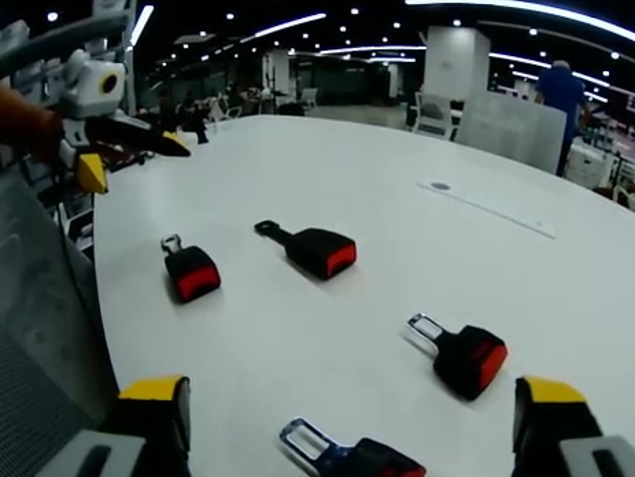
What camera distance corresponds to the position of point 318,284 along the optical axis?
294 mm

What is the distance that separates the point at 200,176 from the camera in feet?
2.124

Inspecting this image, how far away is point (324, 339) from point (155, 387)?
0.172 m

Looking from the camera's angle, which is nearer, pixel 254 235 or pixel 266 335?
pixel 266 335

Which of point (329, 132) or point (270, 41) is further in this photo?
point (270, 41)

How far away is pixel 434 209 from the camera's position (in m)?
0.458

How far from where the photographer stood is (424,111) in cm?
272.5

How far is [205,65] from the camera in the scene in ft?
18.006

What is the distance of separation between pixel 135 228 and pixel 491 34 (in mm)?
6297

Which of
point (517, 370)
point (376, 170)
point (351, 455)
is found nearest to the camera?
point (351, 455)

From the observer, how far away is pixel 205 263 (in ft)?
0.904

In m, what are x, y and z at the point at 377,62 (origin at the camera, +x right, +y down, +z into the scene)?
(1.265, -3.984, 5.570)

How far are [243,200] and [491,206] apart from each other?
1.505ft

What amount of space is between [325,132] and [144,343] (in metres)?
1.047

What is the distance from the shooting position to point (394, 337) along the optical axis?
22.8cm

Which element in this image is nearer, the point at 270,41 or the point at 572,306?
the point at 572,306

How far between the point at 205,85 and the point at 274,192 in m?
6.691

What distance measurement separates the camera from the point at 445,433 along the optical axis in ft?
0.482

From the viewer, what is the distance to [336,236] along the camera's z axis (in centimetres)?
31.8

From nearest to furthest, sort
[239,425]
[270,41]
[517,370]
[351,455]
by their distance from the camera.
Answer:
[351,455]
[239,425]
[517,370]
[270,41]

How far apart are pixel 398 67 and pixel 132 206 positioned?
6.514 metres

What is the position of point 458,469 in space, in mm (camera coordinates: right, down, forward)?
(85, 143, 122)

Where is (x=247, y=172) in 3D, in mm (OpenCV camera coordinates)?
(-162, -154, 649)
